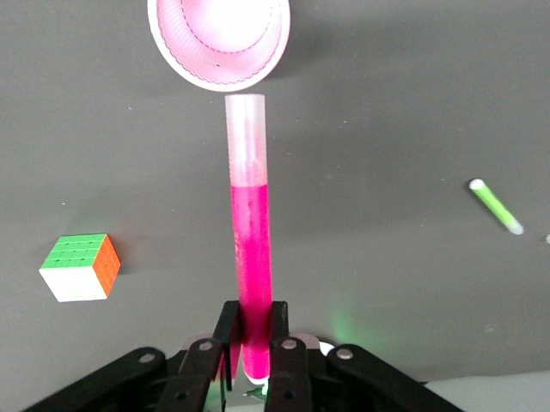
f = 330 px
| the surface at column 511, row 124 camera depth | 0.381 meters |
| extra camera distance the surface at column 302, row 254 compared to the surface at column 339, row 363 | 0.376 meters |
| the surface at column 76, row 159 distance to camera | 0.364 meters |
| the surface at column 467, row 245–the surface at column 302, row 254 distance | 0.251 meters |
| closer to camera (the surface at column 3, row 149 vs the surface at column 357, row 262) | the surface at column 3, row 149 |
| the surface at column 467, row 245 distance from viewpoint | 0.499 meters |
